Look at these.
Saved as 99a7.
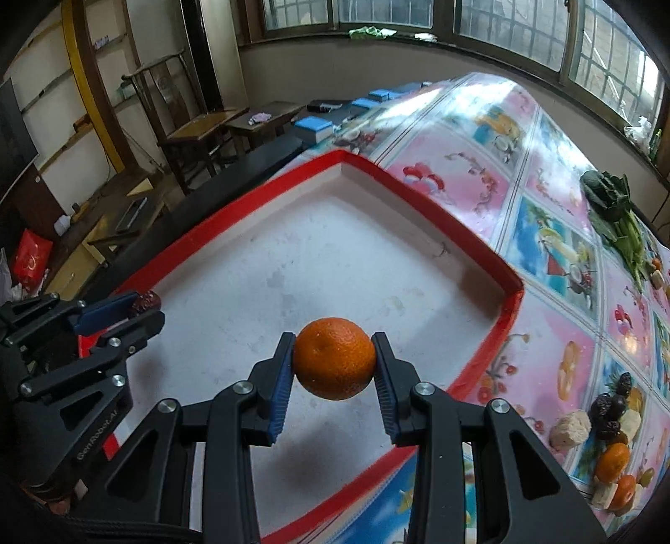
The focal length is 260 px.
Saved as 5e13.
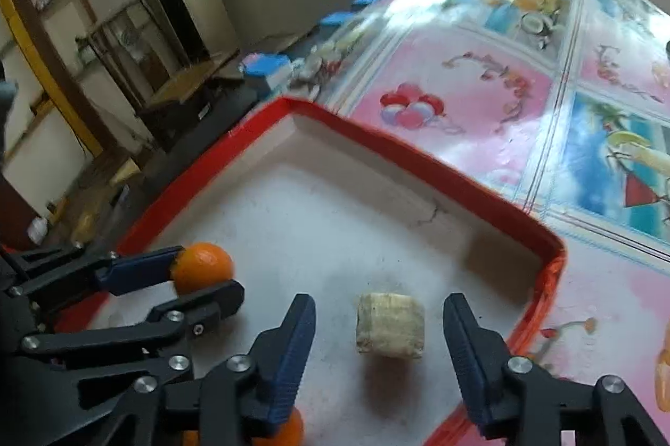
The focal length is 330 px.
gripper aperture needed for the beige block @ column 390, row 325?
0.026 m.
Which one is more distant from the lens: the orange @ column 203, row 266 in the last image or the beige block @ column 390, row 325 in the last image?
The orange.
